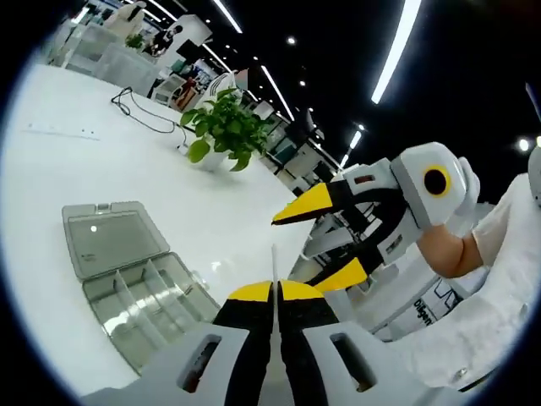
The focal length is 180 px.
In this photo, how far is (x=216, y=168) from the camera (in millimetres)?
767

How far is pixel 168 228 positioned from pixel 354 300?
262.8 centimetres

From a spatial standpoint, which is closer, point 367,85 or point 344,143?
point 367,85

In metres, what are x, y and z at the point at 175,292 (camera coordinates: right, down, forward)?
(-0.153, 0.139, 0.218)

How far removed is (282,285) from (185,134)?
86.0cm

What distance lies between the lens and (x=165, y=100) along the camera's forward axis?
2.129 m

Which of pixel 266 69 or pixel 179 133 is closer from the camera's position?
pixel 179 133

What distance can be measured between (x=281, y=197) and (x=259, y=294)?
117.0 cm

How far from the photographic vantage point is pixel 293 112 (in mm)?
5337

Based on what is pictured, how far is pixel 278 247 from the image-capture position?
2.026ft

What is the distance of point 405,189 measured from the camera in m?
0.136

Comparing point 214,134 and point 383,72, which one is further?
point 383,72

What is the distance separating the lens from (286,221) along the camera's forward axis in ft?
0.422

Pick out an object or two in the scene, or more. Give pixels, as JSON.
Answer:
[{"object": "clear divider", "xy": [273, 264]}]

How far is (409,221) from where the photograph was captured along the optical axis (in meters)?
0.132

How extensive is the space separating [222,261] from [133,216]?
0.209 m

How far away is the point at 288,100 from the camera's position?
16.363ft

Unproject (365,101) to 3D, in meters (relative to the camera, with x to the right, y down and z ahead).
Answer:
(1.939, -2.126, 2.998)
